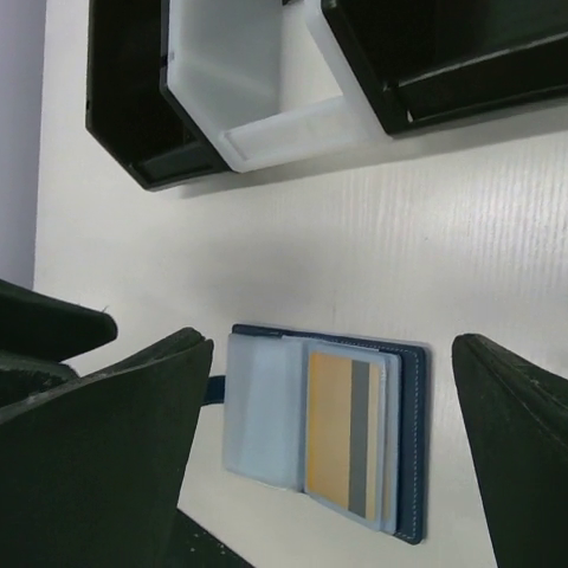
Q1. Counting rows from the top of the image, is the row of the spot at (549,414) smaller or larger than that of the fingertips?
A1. larger

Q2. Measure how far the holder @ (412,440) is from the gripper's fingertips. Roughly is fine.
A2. 12 cm

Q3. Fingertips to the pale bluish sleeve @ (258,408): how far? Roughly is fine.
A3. 17 cm

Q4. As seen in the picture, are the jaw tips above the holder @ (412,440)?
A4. yes

